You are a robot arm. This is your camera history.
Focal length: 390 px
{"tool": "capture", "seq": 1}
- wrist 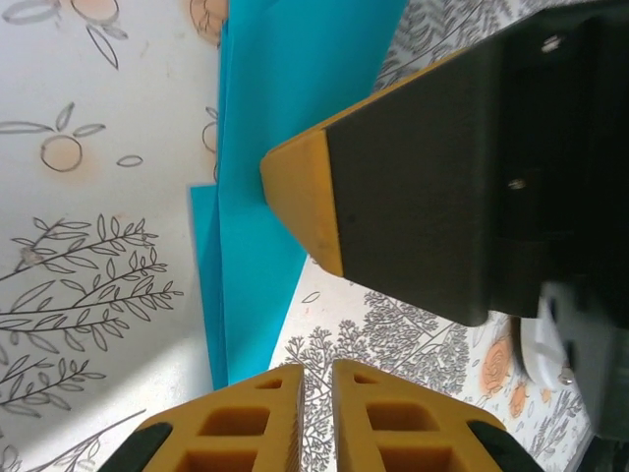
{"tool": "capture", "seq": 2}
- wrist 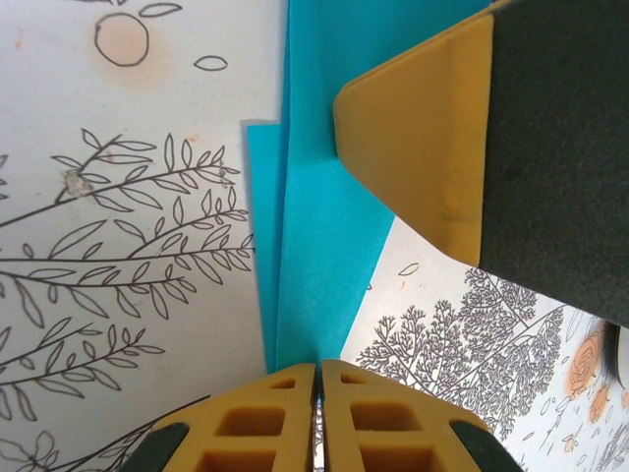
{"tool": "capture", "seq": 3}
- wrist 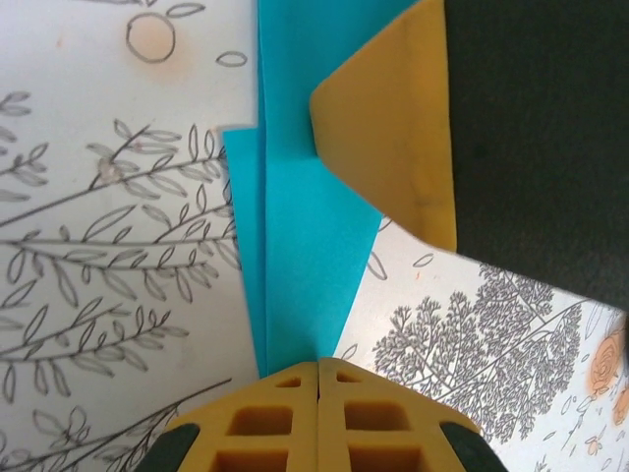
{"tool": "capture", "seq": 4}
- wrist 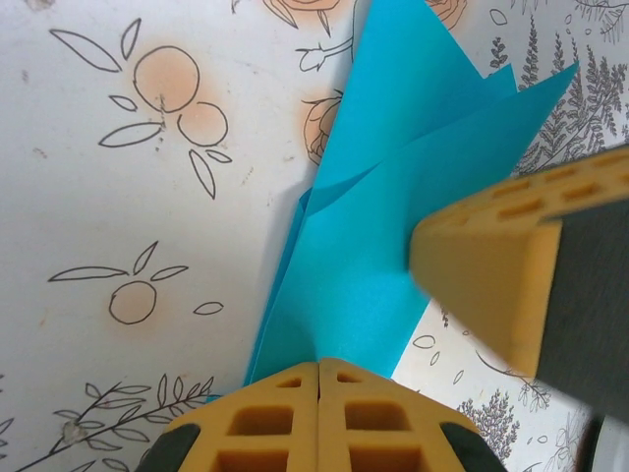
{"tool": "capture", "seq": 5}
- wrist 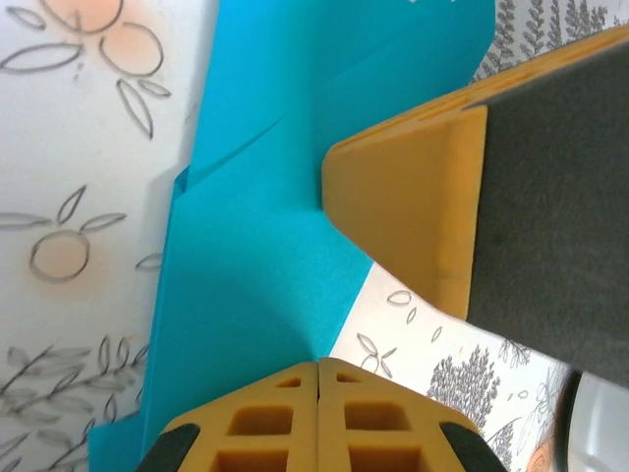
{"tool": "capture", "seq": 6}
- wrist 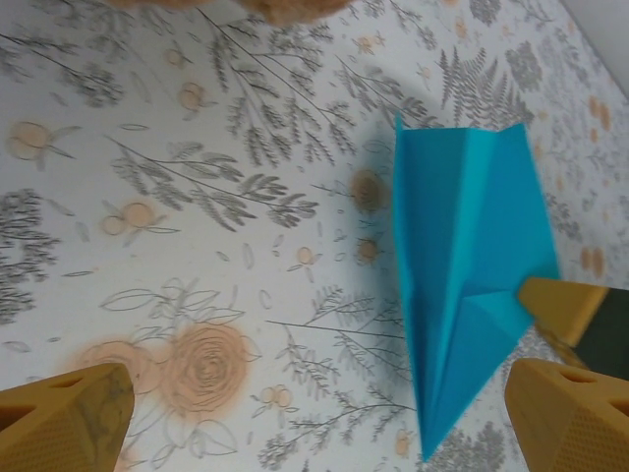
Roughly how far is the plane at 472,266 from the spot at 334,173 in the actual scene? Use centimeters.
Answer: 9.6 cm.
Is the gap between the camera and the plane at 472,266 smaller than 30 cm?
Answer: Yes.
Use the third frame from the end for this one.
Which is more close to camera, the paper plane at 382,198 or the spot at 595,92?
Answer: The paper plane at 382,198.
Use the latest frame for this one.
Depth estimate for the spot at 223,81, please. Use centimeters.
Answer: 19.5 cm.
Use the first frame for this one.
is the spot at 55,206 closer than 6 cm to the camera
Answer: No.
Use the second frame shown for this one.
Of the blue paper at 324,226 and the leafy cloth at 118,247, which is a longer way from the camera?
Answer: The blue paper.
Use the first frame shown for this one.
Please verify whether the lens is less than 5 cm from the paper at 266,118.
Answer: No.
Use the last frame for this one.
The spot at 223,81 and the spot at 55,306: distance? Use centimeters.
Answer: 12.8 cm.
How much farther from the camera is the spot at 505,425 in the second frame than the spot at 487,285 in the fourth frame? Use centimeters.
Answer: 6.9 cm.
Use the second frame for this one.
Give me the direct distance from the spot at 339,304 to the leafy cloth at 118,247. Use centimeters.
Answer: 5.1 cm.
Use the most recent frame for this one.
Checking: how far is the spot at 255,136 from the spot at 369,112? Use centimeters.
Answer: 9.0 cm.
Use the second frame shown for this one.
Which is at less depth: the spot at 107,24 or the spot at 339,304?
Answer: The spot at 107,24.
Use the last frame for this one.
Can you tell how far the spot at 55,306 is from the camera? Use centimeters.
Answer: 14.9 cm.
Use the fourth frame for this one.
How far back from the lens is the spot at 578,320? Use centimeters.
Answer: 7.4 cm.
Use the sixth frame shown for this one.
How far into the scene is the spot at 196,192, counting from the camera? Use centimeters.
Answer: 18.4 cm.
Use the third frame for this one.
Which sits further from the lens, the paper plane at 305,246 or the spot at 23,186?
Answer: The paper plane at 305,246.
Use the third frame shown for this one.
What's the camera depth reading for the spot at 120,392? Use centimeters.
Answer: 7.4 cm.
